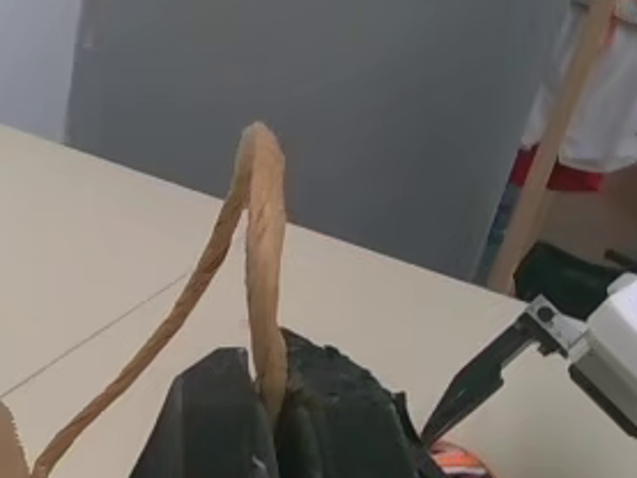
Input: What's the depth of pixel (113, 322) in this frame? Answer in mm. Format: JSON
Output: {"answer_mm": 488}
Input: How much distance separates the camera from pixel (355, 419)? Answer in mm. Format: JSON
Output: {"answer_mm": 74}
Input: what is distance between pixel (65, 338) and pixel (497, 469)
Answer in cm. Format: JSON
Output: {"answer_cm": 22.3}
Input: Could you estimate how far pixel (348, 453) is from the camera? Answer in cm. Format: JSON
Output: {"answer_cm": 6.9}
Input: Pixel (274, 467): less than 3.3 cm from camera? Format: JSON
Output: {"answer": false}
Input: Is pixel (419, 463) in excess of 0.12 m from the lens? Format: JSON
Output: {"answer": false}
